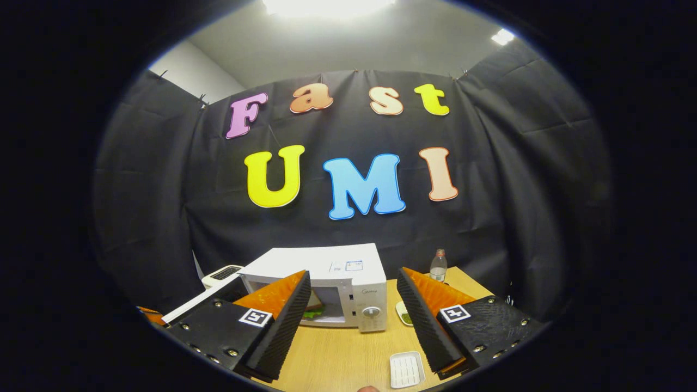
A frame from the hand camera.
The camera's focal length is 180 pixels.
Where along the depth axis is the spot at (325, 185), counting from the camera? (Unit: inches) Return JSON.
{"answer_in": 30.3}

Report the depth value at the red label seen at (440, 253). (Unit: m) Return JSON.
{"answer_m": 0.539}

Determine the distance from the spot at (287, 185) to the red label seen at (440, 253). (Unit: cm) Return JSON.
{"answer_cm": 70.5}

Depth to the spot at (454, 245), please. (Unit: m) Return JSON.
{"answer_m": 0.740}

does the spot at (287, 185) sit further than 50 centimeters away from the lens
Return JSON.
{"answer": true}

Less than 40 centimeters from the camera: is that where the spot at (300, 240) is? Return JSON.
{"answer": false}

